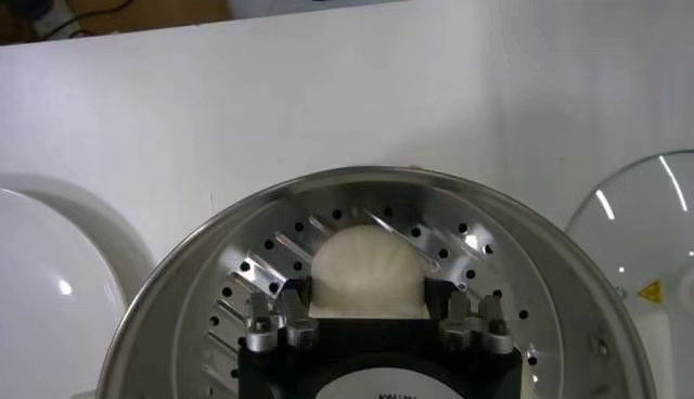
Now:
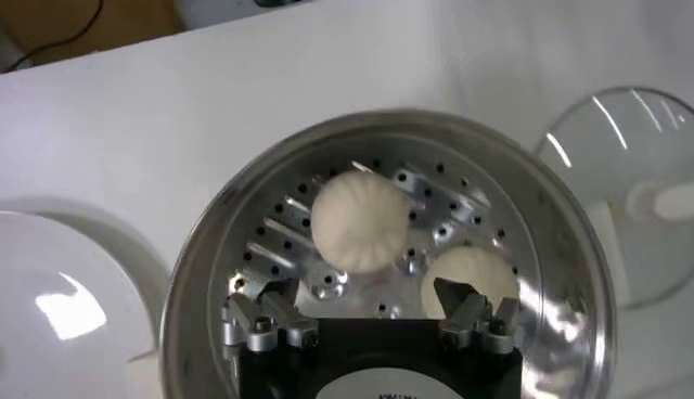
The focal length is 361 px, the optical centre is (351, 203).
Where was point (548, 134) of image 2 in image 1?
[597, 192]
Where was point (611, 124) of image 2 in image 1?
[673, 188]
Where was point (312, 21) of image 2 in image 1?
[349, 27]
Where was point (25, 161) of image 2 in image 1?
[28, 137]
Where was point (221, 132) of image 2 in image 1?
[233, 136]
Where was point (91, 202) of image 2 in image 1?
[88, 190]
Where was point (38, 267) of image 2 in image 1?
[25, 249]
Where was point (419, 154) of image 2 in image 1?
[440, 207]
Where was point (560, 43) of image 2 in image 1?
[628, 88]
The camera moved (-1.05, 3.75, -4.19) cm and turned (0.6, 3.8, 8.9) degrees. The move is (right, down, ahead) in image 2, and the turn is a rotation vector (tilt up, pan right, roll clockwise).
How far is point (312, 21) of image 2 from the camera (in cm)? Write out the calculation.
Same point in image 1: (349, 27)
Lens distortion: small
Without the rotation = (349, 27) rotated by (-0.6, -3.8, -8.9) degrees = (298, 35)
Shift in x = 298 - 312 = -14 px
Pixels from centre = 298 - 351 = -53 px
Depth = (focal length × move right - pixels from centre × move ahead) / shift = (361 × (-1.05) - (-53) × (-4.19)) / (-14) = (-379.05 - 222.07) / (-14) = -601.12 / (-14) = 42.9 cm
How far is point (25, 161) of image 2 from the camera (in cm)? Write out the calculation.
Same point in image 1: (28, 137)
Lens distortion: small
Without the rotation = (28, 137) rotated by (-0.6, -3.8, -8.9) degrees = (-24, 193)
Shift in x = -24 - 25 = -49 px
Pixels from centre = -24 - 351 = -375 px
Depth = (focal length × move right - pixels from centre × move ahead) / shift = (361 × (-1.05) - (-375) × (-4.19)) / (-49) = (-379.05 - 1571.25) / (-49) = -1950.3 / (-49) = 39.8 cm
